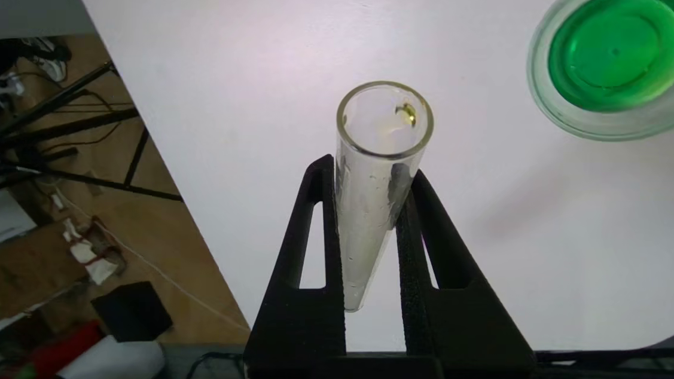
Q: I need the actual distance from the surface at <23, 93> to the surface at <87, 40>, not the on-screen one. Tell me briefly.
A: It comes to 71 centimetres.
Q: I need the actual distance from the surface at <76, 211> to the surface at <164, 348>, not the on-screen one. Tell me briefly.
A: It comes to 93 centimetres.
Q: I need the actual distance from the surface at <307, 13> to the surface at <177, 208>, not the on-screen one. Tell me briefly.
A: It comes to 158 centimetres.
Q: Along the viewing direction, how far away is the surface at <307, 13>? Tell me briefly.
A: I'd say 31 centimetres.
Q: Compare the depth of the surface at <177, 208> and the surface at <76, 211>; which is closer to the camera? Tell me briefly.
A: It looks like the surface at <177, 208> is nearer.
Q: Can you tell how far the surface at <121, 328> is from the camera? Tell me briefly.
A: I'd say 206 centimetres.
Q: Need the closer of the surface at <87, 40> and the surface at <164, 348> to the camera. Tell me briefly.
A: The surface at <87, 40>, by the look of it.
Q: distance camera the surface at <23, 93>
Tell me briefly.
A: About 197 centimetres from the camera.
